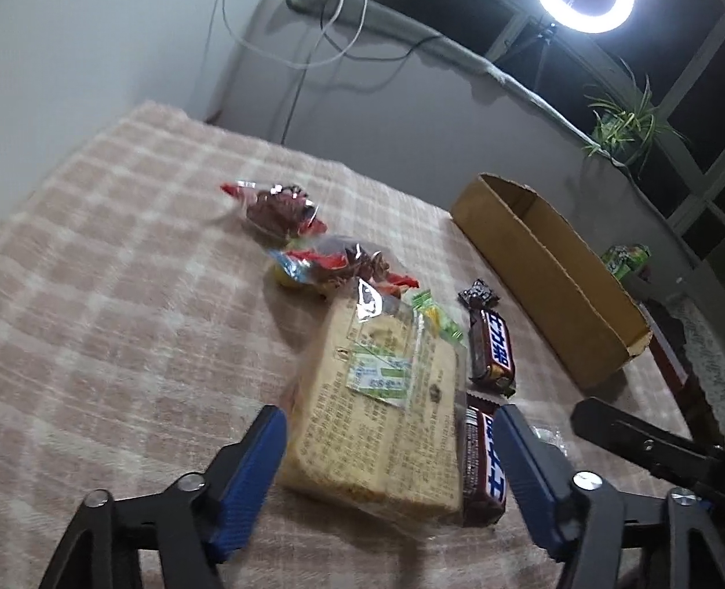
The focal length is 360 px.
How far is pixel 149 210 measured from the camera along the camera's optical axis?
8.16 inches

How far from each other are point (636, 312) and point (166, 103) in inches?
26.28

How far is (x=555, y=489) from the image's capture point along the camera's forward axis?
0.064 meters

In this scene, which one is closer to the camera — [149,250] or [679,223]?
[149,250]

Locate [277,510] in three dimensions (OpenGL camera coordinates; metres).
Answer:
(-0.037, -0.089, -0.126)

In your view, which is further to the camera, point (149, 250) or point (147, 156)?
point (147, 156)

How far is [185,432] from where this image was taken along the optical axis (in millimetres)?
132

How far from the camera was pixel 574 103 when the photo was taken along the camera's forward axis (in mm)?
667

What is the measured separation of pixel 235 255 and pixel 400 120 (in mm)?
598

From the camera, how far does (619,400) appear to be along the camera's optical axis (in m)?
0.307

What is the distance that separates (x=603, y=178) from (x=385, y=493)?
3.109 ft

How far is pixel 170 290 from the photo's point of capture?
17.6cm

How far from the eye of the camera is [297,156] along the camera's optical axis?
1.098 ft

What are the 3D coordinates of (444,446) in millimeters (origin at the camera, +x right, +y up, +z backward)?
(36, -68, -146)

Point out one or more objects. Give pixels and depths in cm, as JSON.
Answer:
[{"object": "bagged cracker pack", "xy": [381, 401], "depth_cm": 14.5}, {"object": "checked tablecloth", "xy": [108, 302], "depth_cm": 15.3}, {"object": "empty cardboard box", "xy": [548, 278], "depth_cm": 29.6}]

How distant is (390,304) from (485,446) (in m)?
0.093

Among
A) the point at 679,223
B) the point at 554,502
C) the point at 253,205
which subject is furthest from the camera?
the point at 679,223

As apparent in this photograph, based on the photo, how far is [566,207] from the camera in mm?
805
